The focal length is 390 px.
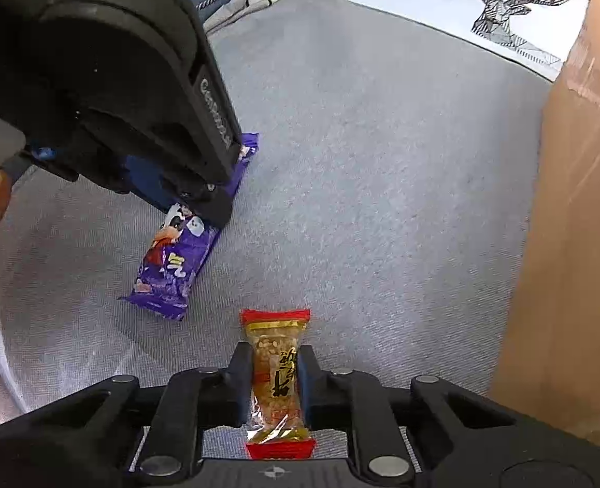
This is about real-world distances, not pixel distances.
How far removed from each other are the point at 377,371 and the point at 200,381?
0.331 ft

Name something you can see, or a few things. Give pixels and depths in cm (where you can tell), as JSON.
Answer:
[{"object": "white deer-print cushion", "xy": [502, 14], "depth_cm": 37.1}, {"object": "purple packet", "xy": [176, 263], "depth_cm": 17.5}, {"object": "clear peanut-brittle snack", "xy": [277, 372]}]

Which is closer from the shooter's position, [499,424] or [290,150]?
[499,424]

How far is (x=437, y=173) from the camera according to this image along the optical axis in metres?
0.23

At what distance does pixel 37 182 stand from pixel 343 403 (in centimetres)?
23.8

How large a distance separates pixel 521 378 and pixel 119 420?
0.490 ft

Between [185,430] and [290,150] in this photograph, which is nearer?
[185,430]

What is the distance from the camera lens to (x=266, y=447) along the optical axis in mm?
112

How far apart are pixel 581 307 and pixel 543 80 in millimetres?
308

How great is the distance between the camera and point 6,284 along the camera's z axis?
0.587ft

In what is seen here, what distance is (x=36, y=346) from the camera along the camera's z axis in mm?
164

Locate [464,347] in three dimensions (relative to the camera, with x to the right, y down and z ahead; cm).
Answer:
(8.1, 4.9, 17.2)

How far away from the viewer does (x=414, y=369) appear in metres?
0.17

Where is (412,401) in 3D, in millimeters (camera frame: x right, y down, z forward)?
(28, 38, 86)

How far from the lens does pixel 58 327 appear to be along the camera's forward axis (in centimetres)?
17.0

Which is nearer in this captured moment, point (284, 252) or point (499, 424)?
point (499, 424)

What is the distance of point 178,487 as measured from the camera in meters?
0.05

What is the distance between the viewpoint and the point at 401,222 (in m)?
0.21
